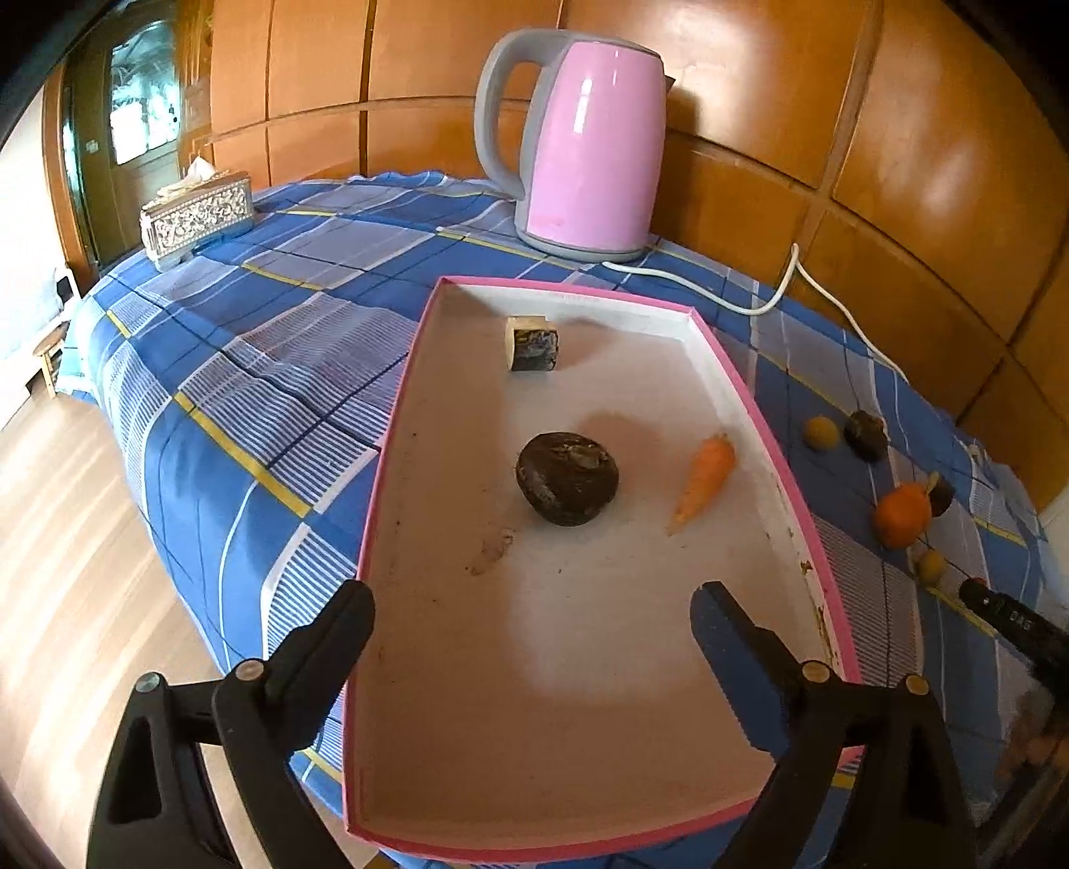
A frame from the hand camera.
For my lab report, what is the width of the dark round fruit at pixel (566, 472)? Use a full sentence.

The width of the dark round fruit at pixel (566, 472) is 4.1 centimeters.

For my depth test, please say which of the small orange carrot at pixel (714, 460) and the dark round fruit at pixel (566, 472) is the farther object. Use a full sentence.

Of the small orange carrot at pixel (714, 460) and the dark round fruit at pixel (566, 472), the one sitting further away is the small orange carrot.

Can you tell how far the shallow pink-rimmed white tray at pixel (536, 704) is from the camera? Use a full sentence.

The shallow pink-rimmed white tray at pixel (536, 704) sits 12.8 centimeters from the camera.

